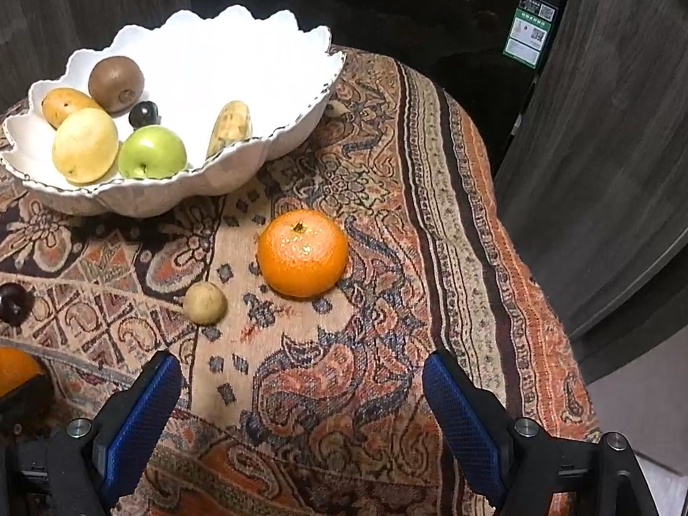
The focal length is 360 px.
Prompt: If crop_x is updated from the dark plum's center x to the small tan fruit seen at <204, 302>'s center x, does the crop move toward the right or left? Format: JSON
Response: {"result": "right"}

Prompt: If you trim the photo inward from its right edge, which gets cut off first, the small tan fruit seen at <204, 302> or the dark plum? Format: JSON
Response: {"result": "the small tan fruit"}

